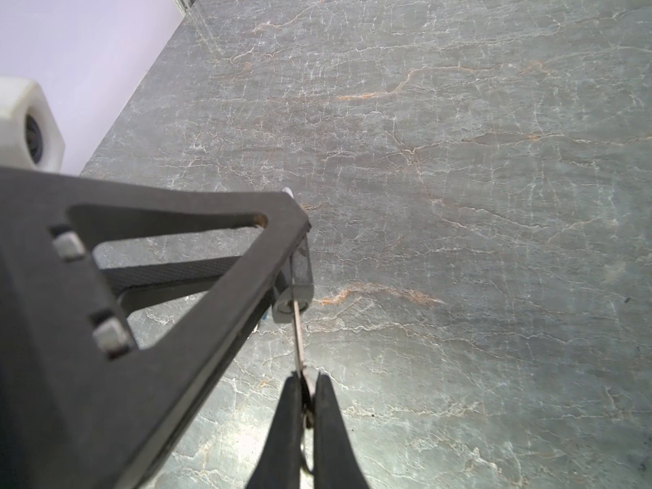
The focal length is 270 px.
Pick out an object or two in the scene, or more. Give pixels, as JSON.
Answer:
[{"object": "key", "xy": [299, 334]}]

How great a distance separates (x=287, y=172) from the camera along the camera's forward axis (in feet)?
1.191

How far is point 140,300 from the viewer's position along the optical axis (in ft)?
0.324

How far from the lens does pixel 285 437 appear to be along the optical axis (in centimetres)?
6.7

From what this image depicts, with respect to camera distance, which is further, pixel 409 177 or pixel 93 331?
pixel 409 177

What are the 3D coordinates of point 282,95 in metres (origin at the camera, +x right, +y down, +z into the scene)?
(-0.068, -0.214, 0.410)

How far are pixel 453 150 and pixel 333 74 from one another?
0.206m

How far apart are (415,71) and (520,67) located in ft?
0.395

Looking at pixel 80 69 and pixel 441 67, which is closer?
pixel 441 67

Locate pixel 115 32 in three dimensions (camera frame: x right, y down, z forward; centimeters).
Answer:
(-39.7, -37.4, 47.2)

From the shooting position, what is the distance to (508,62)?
0.353 m

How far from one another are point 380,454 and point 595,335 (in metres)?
0.205

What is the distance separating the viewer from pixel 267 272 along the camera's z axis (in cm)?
7.7

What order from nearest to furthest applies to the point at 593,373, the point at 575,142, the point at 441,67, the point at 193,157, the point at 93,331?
the point at 93,331 < the point at 593,373 < the point at 575,142 < the point at 441,67 < the point at 193,157

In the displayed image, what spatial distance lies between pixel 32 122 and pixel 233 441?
0.950ft

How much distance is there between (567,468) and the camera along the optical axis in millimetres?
229

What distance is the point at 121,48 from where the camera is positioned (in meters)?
0.484

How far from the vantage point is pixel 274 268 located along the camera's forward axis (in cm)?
7.9
